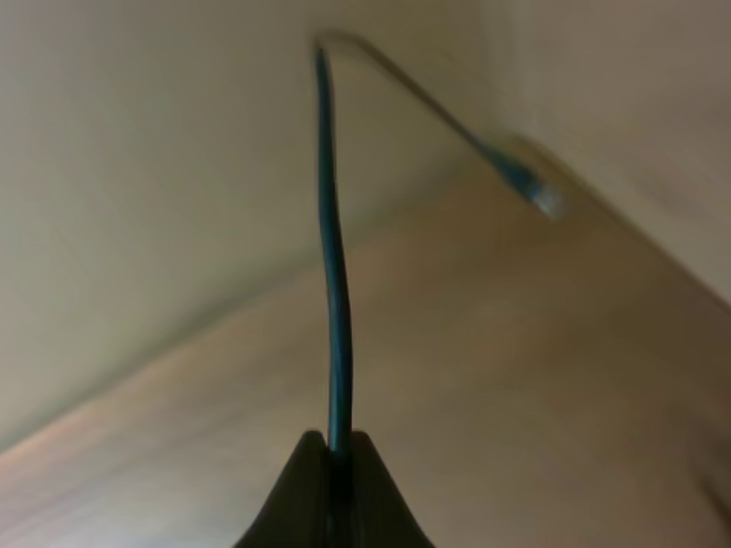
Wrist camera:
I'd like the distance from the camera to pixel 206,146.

0.412 m

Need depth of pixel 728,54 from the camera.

0.268 m

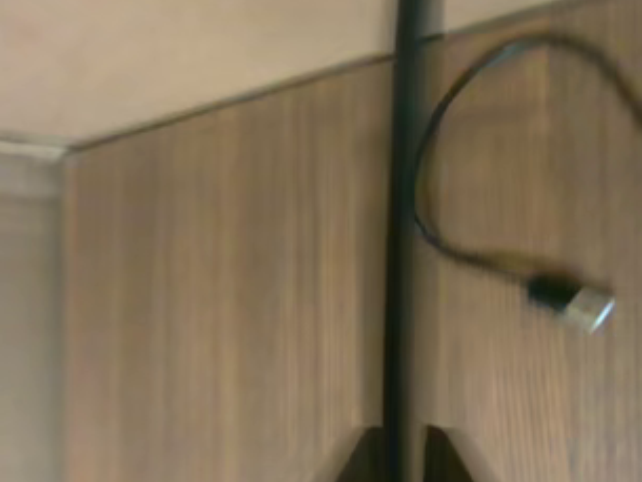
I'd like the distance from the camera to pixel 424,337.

0.296 m

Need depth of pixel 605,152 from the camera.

0.240 m

